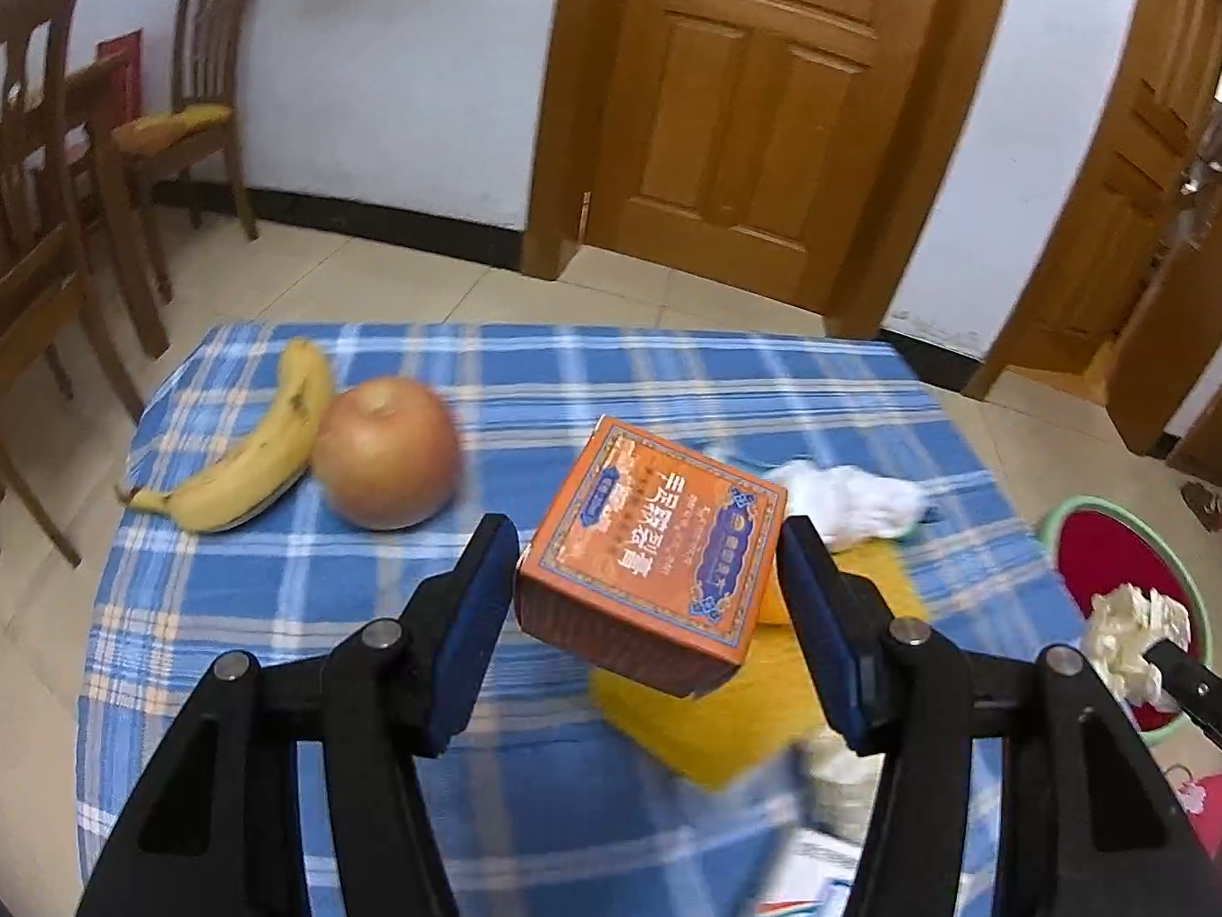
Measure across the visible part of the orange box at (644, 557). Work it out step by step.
True span ~ 4.4 cm
Endpoints: (544, 516), (759, 605)
Span in pixels = sqrt((759 - 544)**2 + (605 - 516)**2) = 233 px
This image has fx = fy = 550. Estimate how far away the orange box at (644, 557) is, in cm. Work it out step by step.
Depth = focal length * true span / span in pixels = 550 * 4.4 / 233 = 10.4 cm
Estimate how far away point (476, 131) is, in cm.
123.5
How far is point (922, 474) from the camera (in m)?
0.34
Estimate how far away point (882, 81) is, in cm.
117.9
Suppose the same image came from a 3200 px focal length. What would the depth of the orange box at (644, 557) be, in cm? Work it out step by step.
Depth = focal length * true span / span in pixels = 3200 * 4.4 / 233 = 60.4 cm
